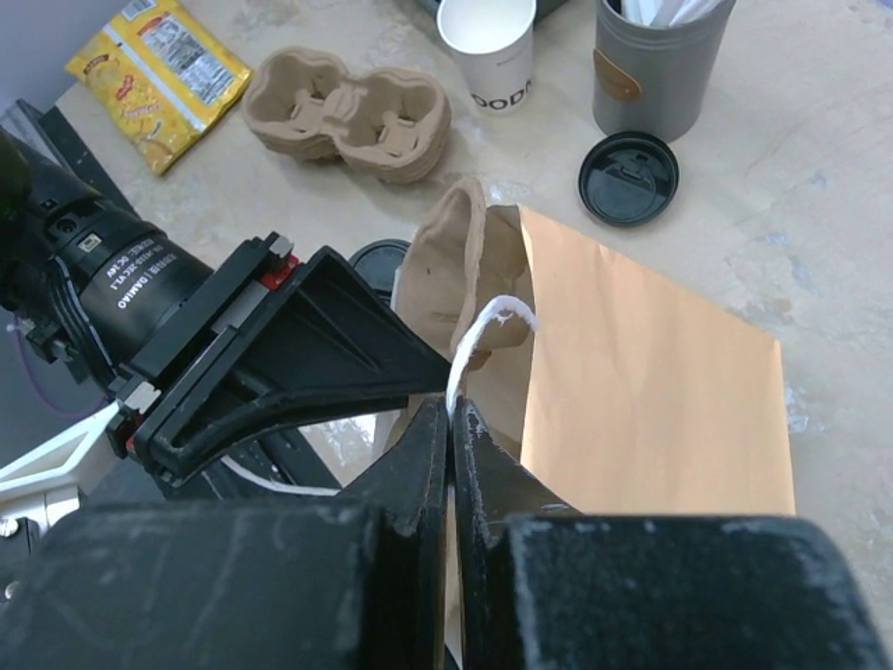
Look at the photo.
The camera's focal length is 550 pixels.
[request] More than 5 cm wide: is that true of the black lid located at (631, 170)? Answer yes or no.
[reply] Yes.
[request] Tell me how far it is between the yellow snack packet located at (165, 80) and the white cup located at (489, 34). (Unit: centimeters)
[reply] 42.7 cm.
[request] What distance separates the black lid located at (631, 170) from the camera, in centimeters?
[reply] 53.3 cm.
